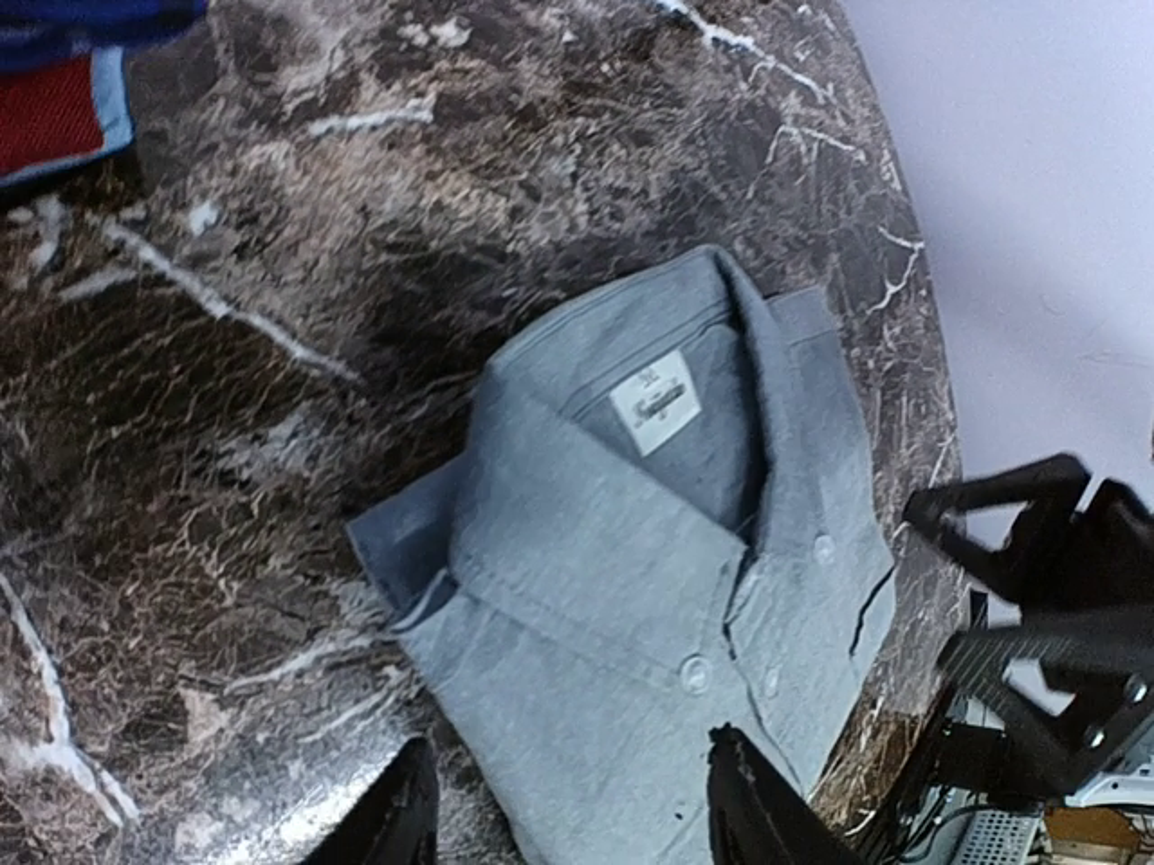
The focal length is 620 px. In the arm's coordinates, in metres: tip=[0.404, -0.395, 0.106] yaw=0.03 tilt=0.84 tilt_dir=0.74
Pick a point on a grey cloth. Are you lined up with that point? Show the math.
Grey cloth: pixel (606, 602)
Spot straight below the gripper: (438, 693)
Error right in the picture ≈ 0.048 m
Error up in the picture ≈ 0.016 m
Picture right, in the arm's axes = (cos(yaw), sin(yaw)) = (cos(0.03), sin(0.03)) = (1.000, 0.030)
Picture up, in the arm's axes = (-sin(yaw), cos(yaw)) = (-0.030, 1.000)
Move = error right * picture right + error up * picture up = 0.048 * (1.000, 0.030) + 0.016 * (-0.030, 1.000) = (0.048, 0.017) m
Target = tip + move = (0.404, -0.395) + (0.048, 0.017) = (0.452, -0.378) m
Length of the move = sqrt(0.048^2 + 0.017^2) = 0.051 m
Lined up (within 0.02 m)? 0.051 >= 0.02, so no
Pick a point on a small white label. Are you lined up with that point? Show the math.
Small white label: pixel (655, 400)
Spot straight below the gripper: (438, 693)
Error right in the picture ≈ 0.082 m
Error up in the picture ≈ 0.073 m
Picture right, in the arm's axes = (cos(yaw), sin(yaw)) = (cos(0.03), sin(0.03)) = (1.000, 0.030)
Picture up, in the arm's axes = (-sin(yaw), cos(yaw)) = (-0.030, 1.000)
Move = error right * picture right + error up * picture up = 0.082 * (1.000, 0.030) + 0.073 * (-0.030, 1.000) = (0.080, 0.075) m
Target = tip + move = (0.404, -0.395) + (0.080, 0.075) = (0.484, -0.320) m
Length of the move = sqrt(0.080^2 + 0.075^2) = 0.110 m
Lined up (within 0.02 m)? 0.110 >= 0.02, so no
